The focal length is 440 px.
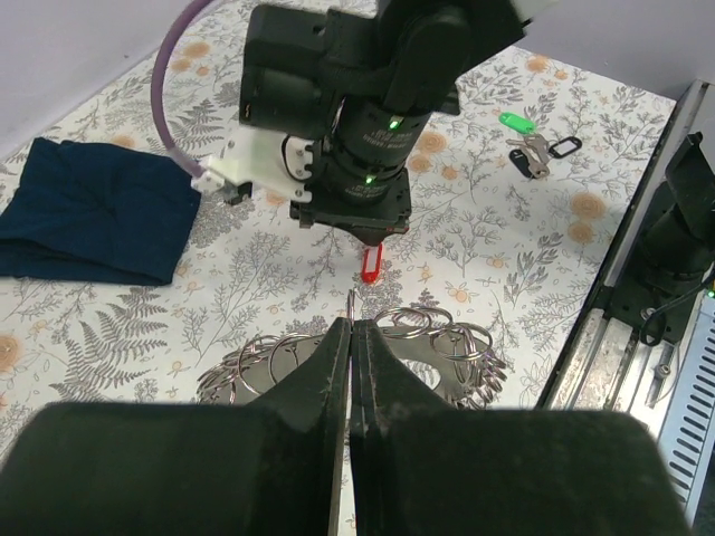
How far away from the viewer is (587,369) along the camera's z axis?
0.406 m

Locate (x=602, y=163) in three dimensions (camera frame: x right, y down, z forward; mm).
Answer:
(298, -136, 529)

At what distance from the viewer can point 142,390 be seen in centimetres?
40.9

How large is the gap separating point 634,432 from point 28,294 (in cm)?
57.5

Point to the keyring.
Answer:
[438, 333]

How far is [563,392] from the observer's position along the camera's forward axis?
39.5 cm

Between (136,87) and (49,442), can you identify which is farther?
(136,87)

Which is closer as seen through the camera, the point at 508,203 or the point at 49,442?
the point at 49,442

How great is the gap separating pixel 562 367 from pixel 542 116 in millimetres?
343

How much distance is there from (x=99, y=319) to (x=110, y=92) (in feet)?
1.223

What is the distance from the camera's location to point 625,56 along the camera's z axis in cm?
62.6

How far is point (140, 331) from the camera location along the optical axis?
439 millimetres

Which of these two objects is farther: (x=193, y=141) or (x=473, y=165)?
(x=193, y=141)

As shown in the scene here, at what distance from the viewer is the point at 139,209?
472 mm

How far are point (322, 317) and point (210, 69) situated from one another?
0.445m

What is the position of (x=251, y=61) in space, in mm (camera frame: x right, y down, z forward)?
(-60, -118, 239)

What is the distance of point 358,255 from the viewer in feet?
1.561

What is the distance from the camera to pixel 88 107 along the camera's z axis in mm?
610
